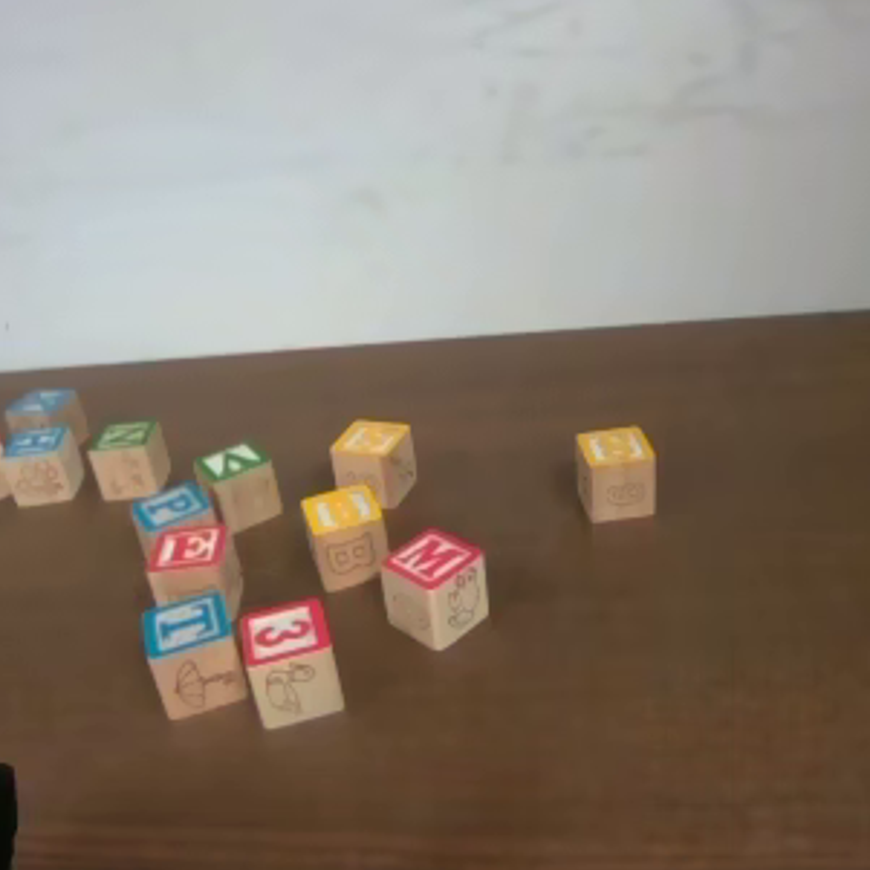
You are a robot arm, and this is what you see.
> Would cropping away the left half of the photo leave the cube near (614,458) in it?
yes
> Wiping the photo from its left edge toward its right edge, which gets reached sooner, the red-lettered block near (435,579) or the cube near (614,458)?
the red-lettered block
